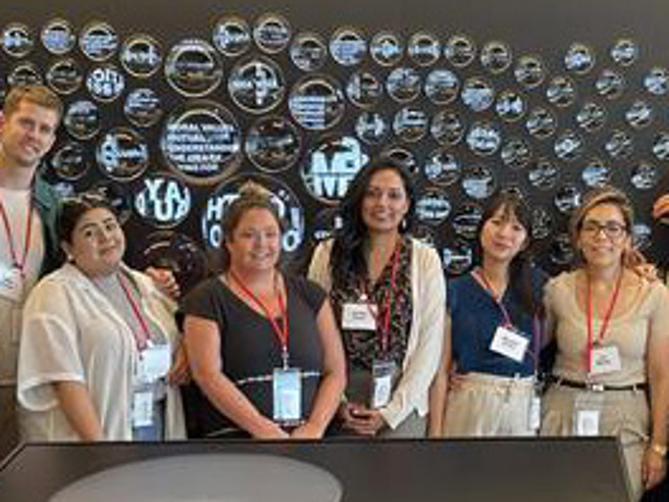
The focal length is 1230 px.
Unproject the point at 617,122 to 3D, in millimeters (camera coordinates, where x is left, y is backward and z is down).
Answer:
(-941, -4057, -426)

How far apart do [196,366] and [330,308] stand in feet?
1.36

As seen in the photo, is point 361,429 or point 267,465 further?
point 361,429

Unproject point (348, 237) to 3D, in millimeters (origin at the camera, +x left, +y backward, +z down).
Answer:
(-42, -3587, -40)

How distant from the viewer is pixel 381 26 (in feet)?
13.5

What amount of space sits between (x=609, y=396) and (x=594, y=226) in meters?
0.50

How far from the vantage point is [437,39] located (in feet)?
13.4

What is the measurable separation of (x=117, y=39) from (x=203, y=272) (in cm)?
82

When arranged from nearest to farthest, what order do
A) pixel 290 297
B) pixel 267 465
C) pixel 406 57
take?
pixel 267 465, pixel 290 297, pixel 406 57

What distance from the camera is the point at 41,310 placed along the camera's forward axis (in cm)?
328

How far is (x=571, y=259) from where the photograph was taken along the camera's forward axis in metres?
4.09

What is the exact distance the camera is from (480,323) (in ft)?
11.6

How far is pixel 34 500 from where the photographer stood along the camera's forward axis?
3.32ft

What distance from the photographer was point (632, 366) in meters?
3.51

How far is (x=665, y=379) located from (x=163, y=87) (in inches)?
73.7

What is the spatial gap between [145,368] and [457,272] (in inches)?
48.3

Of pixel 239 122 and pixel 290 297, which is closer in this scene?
pixel 290 297

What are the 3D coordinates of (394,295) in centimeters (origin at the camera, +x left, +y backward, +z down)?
(-17, -350, 13)

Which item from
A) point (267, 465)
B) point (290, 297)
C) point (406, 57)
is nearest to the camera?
point (267, 465)

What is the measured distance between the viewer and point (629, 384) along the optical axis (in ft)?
11.6

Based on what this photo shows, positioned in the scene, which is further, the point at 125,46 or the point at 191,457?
the point at 125,46

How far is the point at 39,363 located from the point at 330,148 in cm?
130

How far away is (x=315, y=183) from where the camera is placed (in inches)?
162
